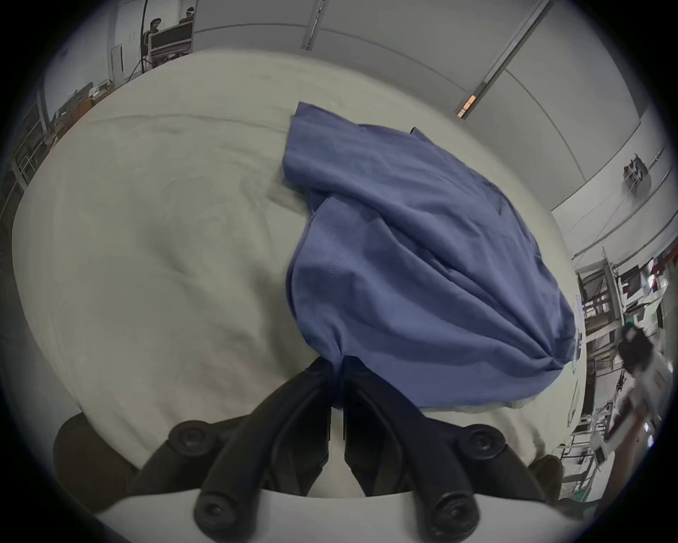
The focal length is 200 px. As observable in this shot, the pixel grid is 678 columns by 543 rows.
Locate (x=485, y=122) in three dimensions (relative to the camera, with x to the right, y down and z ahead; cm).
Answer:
(92.4, -94.8, 79.9)

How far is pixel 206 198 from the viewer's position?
0.460ft

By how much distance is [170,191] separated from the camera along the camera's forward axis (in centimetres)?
13.0

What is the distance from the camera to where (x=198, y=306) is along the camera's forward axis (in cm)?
12.2

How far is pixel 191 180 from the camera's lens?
14.0cm

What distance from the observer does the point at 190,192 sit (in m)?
0.137

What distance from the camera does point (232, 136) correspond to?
16.9cm

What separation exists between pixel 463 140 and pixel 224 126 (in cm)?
55.1

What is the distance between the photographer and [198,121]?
0.161 metres

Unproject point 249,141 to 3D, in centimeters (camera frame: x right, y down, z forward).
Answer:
(-9.7, -14.0, 17.3)

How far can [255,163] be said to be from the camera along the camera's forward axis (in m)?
0.167

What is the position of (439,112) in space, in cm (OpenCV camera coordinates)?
(32.1, -51.2, 45.6)

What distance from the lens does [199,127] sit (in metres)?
0.160
